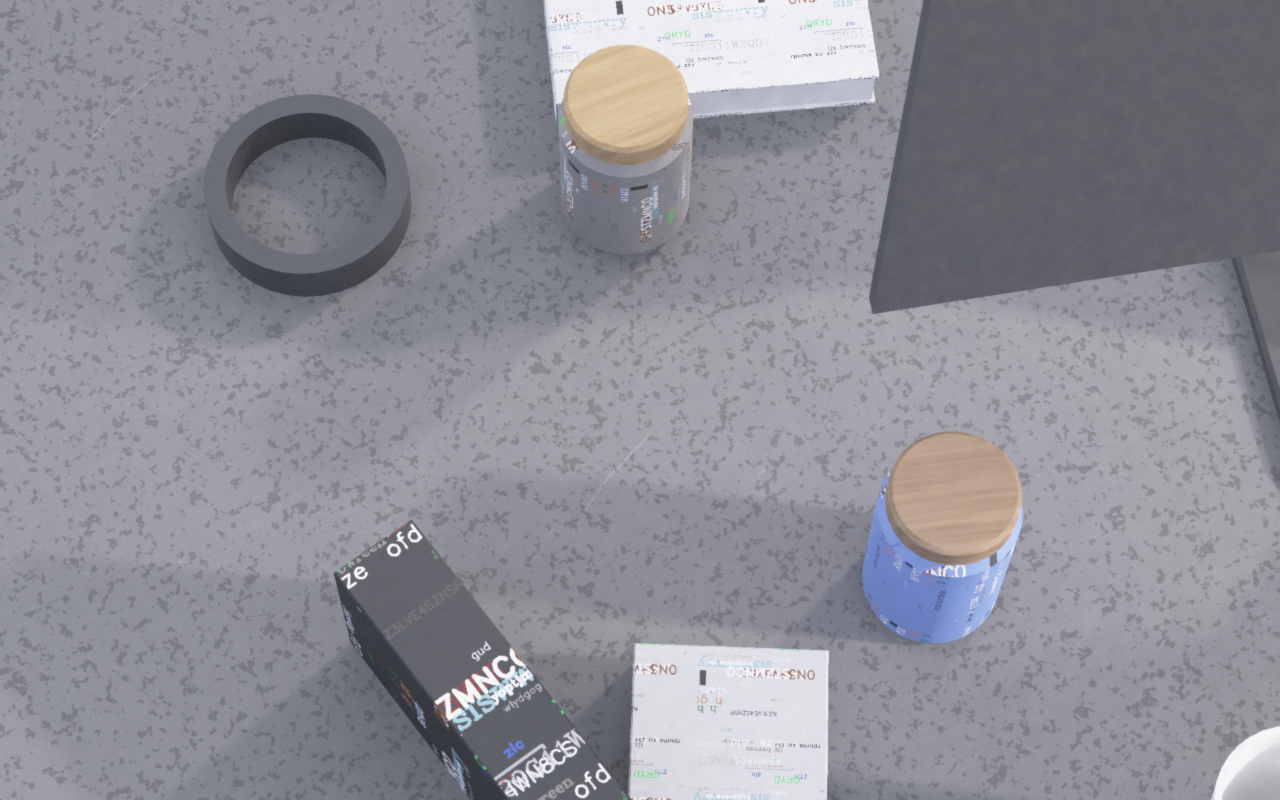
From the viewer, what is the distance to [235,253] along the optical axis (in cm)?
133.9

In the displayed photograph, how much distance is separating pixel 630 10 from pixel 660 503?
25.0 cm

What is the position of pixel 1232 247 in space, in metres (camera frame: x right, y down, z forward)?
(0.253, -0.065, 1.223)

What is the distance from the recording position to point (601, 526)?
1307 millimetres

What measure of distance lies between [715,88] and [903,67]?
10.1cm

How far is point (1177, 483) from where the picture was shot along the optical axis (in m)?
1.319

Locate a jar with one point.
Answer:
(625, 149)

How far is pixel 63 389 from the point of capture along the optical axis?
1333mm

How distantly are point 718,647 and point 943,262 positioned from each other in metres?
0.201

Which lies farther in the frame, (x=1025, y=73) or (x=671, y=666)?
(x=671, y=666)

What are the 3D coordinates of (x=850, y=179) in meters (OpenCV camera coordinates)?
(0.102, -0.106, 1.383)

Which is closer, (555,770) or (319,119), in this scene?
(555,770)

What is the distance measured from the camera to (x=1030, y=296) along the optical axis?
4.456 feet

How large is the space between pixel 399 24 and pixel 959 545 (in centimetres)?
41.9

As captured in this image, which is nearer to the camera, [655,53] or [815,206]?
[655,53]

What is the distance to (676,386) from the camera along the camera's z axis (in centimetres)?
133.7

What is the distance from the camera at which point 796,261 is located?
1.365 metres

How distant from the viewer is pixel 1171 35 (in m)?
1.048
